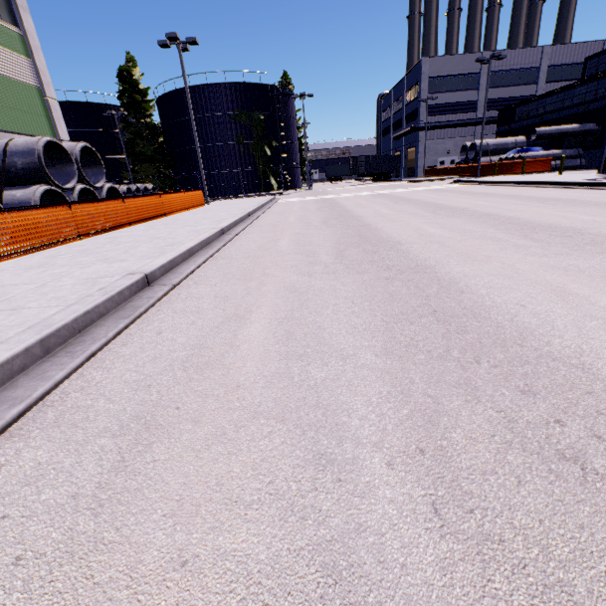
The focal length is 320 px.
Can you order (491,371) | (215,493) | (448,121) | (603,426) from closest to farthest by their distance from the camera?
(215,493)
(603,426)
(491,371)
(448,121)

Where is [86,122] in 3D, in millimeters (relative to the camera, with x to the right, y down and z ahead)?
(-26718, -22197, 39330)

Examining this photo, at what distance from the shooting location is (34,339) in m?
2.98

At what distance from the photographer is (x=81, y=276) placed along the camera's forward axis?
532cm

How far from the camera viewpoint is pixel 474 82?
4373 centimetres

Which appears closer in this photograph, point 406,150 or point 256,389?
point 256,389

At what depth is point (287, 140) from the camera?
42091 mm

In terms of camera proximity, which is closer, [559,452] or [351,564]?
[351,564]

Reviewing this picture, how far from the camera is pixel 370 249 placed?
21.5ft

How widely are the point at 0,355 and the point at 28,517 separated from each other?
1726mm

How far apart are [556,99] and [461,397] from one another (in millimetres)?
45385

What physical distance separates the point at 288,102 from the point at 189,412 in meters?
47.5

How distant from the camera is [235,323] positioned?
3618 mm

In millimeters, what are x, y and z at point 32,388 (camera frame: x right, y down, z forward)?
(-2188, 689, 2590)

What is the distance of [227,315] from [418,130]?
50785 mm

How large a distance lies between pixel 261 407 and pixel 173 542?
3.02 feet

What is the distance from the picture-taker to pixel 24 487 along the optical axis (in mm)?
1785

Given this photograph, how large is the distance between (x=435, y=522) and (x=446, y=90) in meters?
56.0

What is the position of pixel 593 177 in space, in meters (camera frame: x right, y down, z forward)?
(15.22, -6.58, 16.56)

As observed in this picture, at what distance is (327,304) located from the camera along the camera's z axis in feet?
12.8

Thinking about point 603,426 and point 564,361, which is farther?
point 564,361

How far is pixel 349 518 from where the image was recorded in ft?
4.79

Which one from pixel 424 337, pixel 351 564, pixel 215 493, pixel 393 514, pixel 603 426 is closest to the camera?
pixel 351 564
